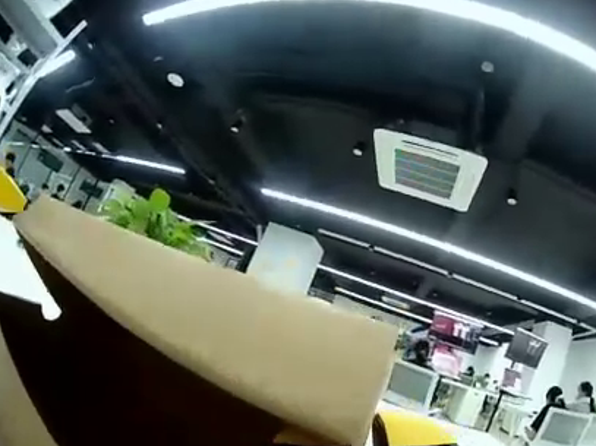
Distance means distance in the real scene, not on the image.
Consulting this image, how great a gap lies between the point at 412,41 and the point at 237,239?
14.810 ft

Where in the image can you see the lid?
(211, 335)

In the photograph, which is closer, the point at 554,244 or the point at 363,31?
the point at 363,31

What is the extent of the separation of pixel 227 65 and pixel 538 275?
465.7 centimetres

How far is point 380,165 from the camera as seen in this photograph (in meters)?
2.841

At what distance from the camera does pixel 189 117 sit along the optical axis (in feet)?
12.176

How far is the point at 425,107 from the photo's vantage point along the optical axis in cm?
217.3

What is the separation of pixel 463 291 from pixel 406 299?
3.308 ft

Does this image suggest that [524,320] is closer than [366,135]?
No

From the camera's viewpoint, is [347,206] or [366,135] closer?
[366,135]

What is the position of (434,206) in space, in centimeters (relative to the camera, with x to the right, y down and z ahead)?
(153.5, -21.8, 328.5)

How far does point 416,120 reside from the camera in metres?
2.342

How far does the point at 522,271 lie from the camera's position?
3458 millimetres

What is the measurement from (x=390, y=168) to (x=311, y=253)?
2.677 m

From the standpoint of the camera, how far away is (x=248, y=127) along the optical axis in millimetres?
3474

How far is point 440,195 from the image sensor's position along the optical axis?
9.104 feet

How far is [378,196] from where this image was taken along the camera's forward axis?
3.650 m

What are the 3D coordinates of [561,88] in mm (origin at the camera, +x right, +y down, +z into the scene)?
(1610, -995, 1319)
